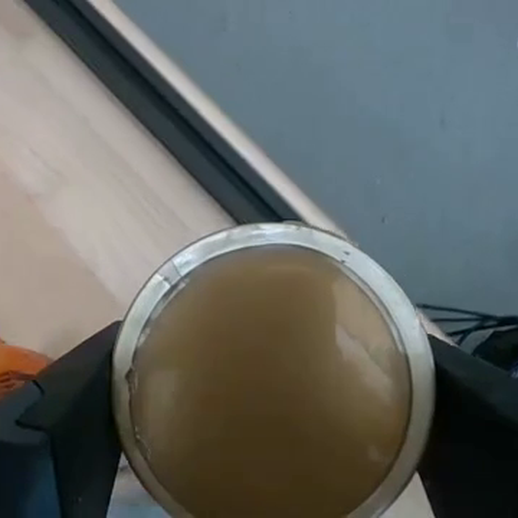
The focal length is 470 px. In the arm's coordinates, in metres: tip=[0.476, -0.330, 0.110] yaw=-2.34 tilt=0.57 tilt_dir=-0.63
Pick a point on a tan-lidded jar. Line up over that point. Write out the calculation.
Tan-lidded jar: at (271, 376)
Spot straight below the gripper: (267, 341)
Offset right in the image ≈ 0.000 m
Offset up in the image ≈ -0.007 m
Image right, in the arm's axes = (cos(yaw), sin(yaw)) = (cos(-2.34), sin(-2.34)) = (-0.696, -0.718)
Image up, in the arm's axes = (-sin(yaw), cos(yaw)) = (0.718, -0.696)
Move = offset right · image right + offset up · image up = 0.000 · (-0.696, -0.718) + (-0.007) · (0.718, -0.696) = (-0.005, 0.005) m
Goal = tip + move = (0.476, -0.330) + (-0.005, 0.005) = (0.471, -0.325) m
Distance to move = √((-0.005)² + 0.005²) = 0.007 m
Already lined up (within 0.02 m)? 0.007 < 0.02, so yes
